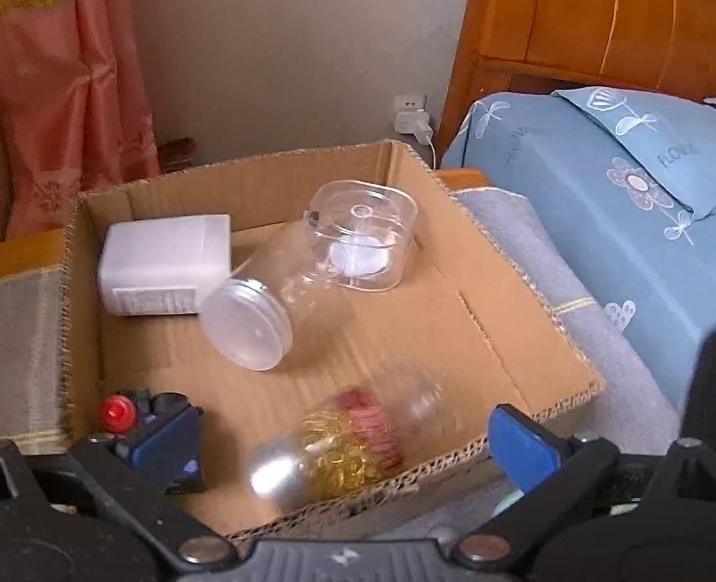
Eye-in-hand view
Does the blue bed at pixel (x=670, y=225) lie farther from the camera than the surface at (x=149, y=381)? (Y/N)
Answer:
Y
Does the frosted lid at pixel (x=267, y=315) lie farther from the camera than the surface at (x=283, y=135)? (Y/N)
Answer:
N
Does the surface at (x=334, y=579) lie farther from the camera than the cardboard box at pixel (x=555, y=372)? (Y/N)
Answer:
N
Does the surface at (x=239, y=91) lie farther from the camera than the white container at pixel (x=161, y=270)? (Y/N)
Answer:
Y
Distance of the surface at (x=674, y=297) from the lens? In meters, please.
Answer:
0.563 meters
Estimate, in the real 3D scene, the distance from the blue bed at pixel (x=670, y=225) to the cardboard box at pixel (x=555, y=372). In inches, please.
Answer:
25.0 inches
